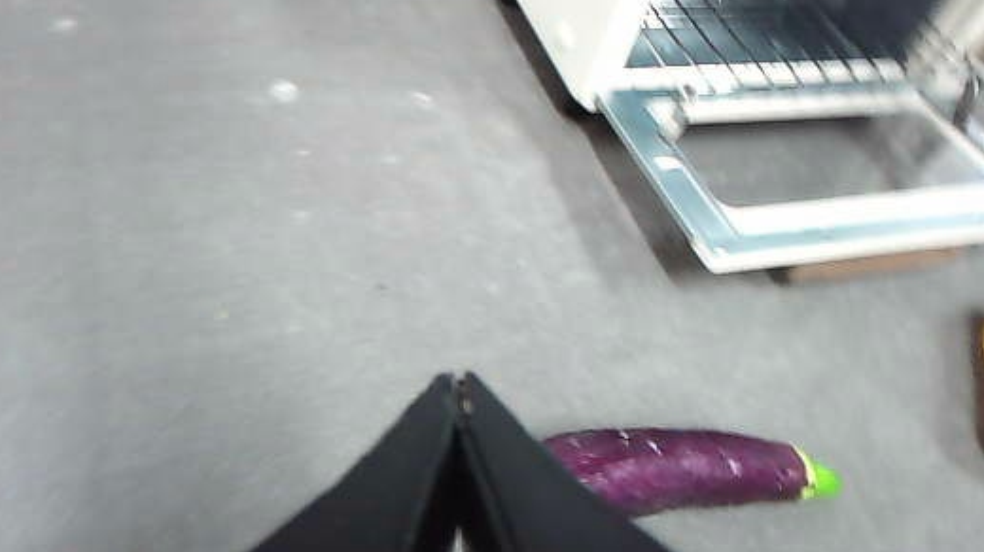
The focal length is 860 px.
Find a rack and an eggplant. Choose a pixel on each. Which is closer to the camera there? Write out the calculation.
Rack: pixel (740, 17), depth: about 67.7 cm
Eggplant: pixel (650, 471), depth: about 37.7 cm
Compare the depths: 37.7 < 67.7
Closer to the camera: eggplant
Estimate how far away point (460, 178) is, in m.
0.54
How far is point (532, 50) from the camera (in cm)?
65.1
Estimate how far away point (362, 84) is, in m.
0.58
